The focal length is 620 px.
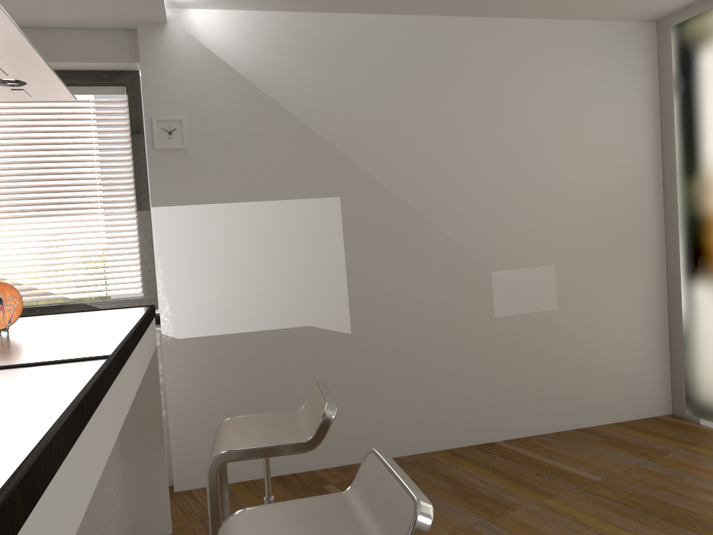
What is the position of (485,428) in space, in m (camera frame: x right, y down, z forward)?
(0.85, 1.06, 4.04)

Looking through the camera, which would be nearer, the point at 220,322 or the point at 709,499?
the point at 709,499

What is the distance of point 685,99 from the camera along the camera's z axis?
13.3 feet

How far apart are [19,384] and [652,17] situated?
173 inches

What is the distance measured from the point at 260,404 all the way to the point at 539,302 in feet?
6.36

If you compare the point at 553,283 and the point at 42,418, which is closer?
the point at 42,418

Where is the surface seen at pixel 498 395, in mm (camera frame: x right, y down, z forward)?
(931, 839, 4057)

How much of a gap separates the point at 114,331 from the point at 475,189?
2552 mm

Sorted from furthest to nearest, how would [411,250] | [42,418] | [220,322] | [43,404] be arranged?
[411,250] > [220,322] > [43,404] > [42,418]

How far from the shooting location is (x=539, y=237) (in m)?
4.10

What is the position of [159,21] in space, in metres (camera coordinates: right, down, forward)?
(-1.10, -1.37, 3.43)

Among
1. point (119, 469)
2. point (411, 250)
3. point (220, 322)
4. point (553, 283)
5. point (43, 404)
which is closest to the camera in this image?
point (43, 404)

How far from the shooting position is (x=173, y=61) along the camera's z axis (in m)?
3.49

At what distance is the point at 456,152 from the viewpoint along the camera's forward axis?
12.9 ft

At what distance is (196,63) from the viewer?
3523mm

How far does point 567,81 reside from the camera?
4116mm

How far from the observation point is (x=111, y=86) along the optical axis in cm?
368

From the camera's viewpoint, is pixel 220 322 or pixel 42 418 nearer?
pixel 42 418

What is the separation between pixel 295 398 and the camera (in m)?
3.72

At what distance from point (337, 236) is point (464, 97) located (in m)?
1.22

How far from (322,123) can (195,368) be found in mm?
1624

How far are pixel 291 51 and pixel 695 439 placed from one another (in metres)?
3.45

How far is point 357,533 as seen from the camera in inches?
53.9
